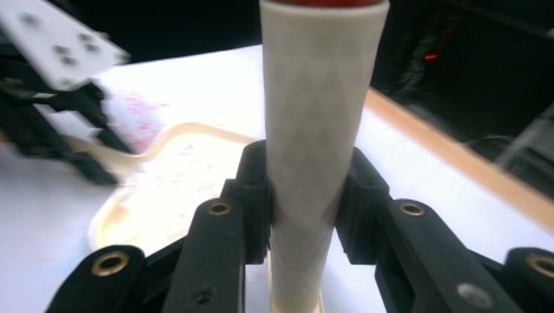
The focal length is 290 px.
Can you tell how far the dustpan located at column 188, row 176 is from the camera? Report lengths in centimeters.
29.1 cm.
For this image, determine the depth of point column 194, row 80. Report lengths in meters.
0.431 m.
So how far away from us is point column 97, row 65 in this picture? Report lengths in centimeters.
19.3 cm.
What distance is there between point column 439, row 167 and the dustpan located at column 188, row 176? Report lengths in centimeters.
31.6 cm.
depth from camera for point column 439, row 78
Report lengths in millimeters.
1775 mm.
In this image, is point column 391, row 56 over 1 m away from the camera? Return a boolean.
True
